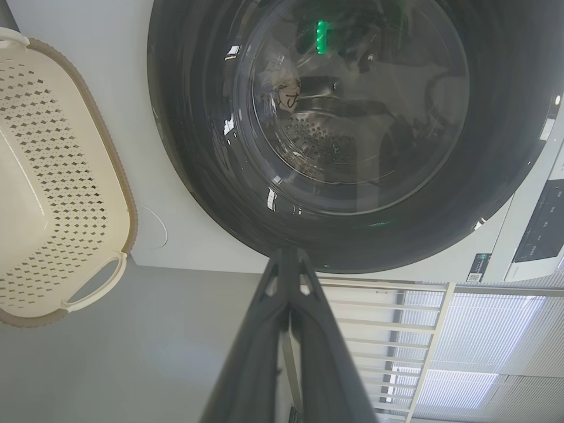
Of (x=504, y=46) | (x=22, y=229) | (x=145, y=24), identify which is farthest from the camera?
(x=22, y=229)

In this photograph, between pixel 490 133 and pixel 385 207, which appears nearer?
pixel 490 133

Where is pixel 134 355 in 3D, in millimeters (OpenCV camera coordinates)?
(-320, 312, 640)

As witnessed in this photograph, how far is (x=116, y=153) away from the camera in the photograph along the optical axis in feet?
1.43

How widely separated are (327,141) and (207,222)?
241 mm

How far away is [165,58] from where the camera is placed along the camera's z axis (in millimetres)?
324

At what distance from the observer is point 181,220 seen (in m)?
0.50

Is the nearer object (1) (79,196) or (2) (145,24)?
(2) (145,24)

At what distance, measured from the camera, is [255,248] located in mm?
465

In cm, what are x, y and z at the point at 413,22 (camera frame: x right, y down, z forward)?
(14.5, -20.8, 30.0)

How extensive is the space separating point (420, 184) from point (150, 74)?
1.208ft

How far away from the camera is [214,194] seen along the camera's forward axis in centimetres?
42.3

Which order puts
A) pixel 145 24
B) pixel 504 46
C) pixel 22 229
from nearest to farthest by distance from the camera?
pixel 504 46 < pixel 145 24 < pixel 22 229

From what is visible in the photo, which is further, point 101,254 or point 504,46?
point 101,254

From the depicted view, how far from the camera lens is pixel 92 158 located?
0.41 m

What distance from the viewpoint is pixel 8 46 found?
0.28 metres

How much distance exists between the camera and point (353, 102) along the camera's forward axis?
385 millimetres

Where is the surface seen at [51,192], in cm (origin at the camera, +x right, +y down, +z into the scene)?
(-34.1, -2.7, 43.5)

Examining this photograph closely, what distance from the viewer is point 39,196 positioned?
17.22 inches

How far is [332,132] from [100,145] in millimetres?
322

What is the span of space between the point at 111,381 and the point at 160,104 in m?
0.56

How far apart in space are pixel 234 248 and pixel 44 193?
0.30m

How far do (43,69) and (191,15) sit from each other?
188 millimetres
